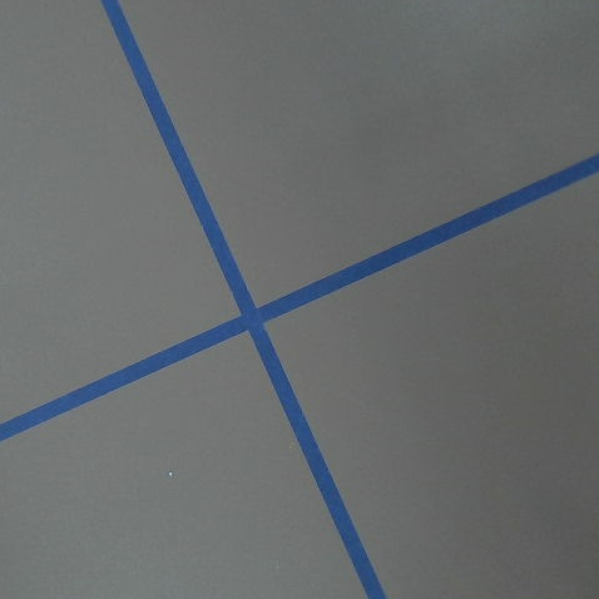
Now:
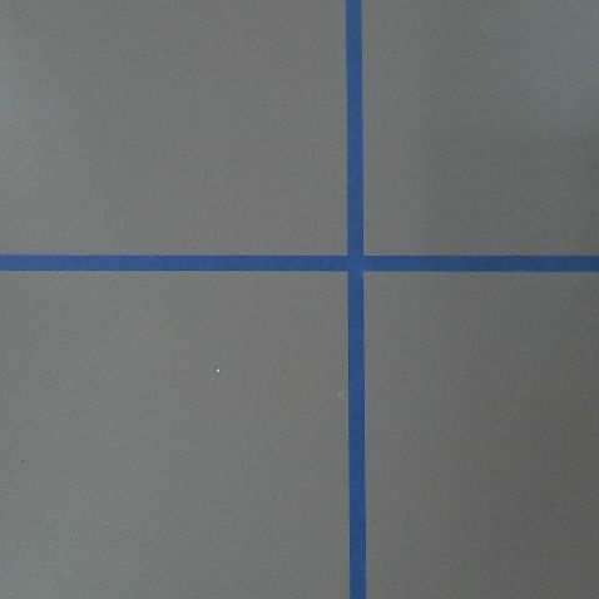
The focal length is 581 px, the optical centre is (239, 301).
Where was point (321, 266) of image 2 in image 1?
[222, 335]
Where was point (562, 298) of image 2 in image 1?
[459, 265]
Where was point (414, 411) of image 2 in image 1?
[367, 432]
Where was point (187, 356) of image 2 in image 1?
[138, 472]
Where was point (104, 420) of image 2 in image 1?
[91, 563]
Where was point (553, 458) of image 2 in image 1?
[519, 418]
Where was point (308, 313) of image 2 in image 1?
[230, 384]
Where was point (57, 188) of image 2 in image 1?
out of view
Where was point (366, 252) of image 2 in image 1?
[257, 304]
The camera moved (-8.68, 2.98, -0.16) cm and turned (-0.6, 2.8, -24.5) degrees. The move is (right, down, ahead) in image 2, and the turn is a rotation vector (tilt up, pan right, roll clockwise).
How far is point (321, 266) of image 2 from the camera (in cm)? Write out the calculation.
Same point in image 1: (222, 335)
Lens distortion: small
With the camera's turn undone = (222, 335) rotated by (0.6, -2.8, 24.5) degrees = (183, 313)
Shift in x = 183 - 321 = -138 px
Pixels from centre = 183 - 239 = -56 px
Depth = (focal length · move right - pixels from centre · move ahead) / shift = (581 · (-8.68) - (-56) · (-0.16)) / (-138) = (-5043.08 - 8.96) / (-138) = -5052.04 / (-138) = 36.6 cm
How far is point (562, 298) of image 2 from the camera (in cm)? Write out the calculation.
Same point in image 1: (459, 265)
Lens distortion: small
With the camera's turn undone = (459, 265) rotated by (0.6, -2.8, 24.5) degrees = (424, 347)
Shift in x = 424 - 562 = -138 px
Pixels from centre = 424 - 239 = 185 px
Depth = (focal length · move right - pixels from centre · move ahead) / shift = (581 · (-8.68) - 185 · (-0.16)) / (-138) = (-5043.08 - (-29.6)) / (-138) = -5013.48 / (-138) = 36.3 cm
